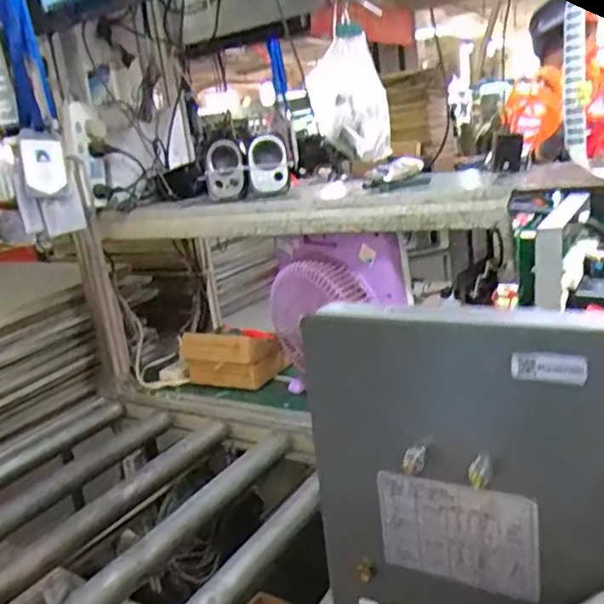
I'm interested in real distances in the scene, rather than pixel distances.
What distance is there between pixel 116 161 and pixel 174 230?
9.21 inches

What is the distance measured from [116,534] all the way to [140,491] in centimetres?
44.5

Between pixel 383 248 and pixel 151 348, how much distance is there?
2.943 feet

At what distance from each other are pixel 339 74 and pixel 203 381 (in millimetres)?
721

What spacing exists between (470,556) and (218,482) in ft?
2.52

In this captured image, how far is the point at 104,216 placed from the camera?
1301mm

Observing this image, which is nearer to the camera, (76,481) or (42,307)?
(76,481)

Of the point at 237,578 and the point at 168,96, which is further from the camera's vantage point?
the point at 168,96

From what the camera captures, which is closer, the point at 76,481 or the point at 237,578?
the point at 237,578

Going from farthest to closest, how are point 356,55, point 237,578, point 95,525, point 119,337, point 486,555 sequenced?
point 119,337 → point 356,55 → point 95,525 → point 237,578 → point 486,555

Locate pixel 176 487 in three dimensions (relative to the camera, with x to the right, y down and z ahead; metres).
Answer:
(-0.316, 0.466, 1.543)

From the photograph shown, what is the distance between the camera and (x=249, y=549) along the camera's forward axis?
816 millimetres

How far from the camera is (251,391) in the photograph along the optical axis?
1339mm

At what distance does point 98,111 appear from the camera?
1169 millimetres

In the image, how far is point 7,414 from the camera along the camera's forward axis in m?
1.31

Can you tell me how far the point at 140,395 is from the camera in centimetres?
137.4

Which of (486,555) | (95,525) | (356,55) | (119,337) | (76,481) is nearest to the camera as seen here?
(486,555)

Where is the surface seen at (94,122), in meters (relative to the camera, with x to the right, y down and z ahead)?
(-0.399, -0.344, 1.174)

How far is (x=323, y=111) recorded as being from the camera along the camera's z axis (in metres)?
1.26

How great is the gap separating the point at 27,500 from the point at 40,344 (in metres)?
0.42

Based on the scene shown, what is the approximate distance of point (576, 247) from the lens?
1.785 feet

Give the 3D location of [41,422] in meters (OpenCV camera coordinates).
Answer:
(-0.586, 0.271, 1.376)

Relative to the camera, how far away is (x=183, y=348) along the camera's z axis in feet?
4.55
